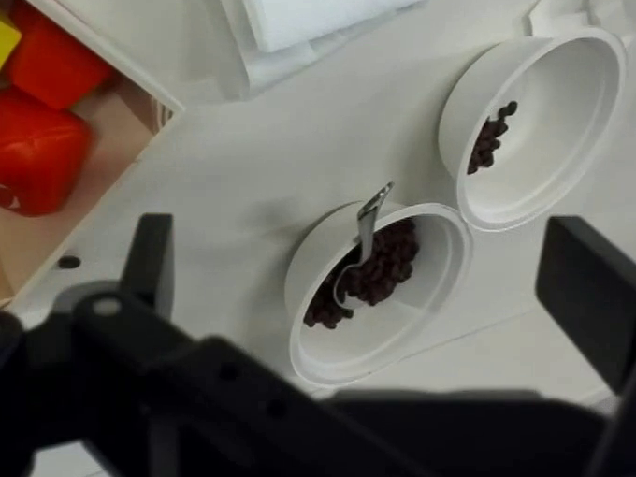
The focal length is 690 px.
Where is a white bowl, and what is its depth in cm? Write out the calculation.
Position in the image: (555, 74)
Opposite edges: (468, 221), (575, 31)
Size in the image = sqrt((575 - 468)^2 + (221 - 31)^2) = 218 px
Real size: about 13.9 cm
Depth = focal length * real size / size in the image = 690 * 13.9 / 218 = 44.0 cm
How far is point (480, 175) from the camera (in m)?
0.50
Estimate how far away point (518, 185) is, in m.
0.50
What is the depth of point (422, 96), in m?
0.46
